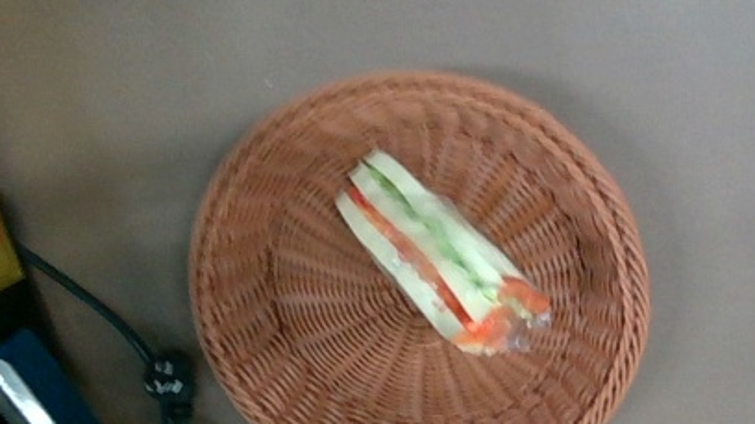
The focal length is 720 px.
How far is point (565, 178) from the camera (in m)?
0.43
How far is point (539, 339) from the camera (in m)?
0.50
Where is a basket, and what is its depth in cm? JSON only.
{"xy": [291, 376], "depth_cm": 52.0}
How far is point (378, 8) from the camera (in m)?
0.44
